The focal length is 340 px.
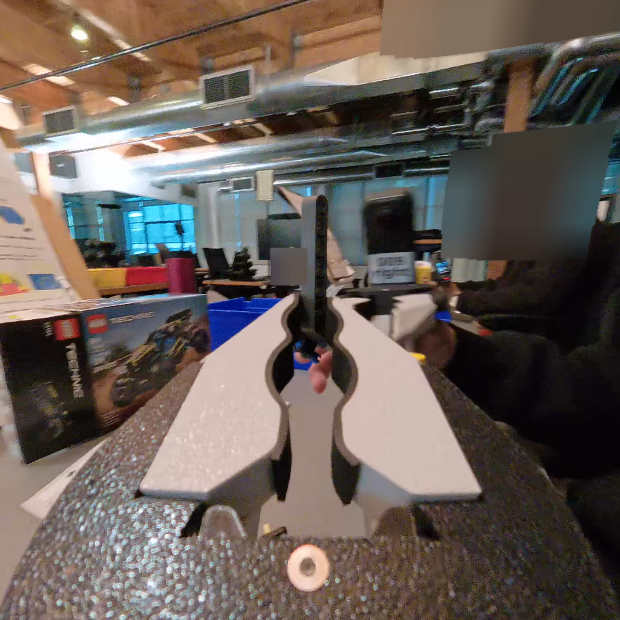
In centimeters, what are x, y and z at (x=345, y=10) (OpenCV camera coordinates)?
(37.1, -305.8, 378.5)

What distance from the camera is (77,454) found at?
1.111 ft

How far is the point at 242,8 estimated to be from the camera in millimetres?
3306

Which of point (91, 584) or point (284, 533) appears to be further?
point (284, 533)

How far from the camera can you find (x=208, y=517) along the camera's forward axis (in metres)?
0.057

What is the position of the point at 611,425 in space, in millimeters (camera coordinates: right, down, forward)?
(282, 111, 308)

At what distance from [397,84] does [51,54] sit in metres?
3.948

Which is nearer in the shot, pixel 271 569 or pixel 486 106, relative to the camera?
pixel 271 569

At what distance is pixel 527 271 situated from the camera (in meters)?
1.037

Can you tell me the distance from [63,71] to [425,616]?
5.353 meters

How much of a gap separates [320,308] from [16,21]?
5669 millimetres

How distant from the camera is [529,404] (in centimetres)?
32.9

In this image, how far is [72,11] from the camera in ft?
12.540

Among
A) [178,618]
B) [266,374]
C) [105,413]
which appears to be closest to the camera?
[178,618]

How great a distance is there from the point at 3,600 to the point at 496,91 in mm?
5144

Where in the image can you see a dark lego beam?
(316, 255)

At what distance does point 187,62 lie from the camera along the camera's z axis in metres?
4.417

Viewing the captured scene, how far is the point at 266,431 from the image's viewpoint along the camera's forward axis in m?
0.074
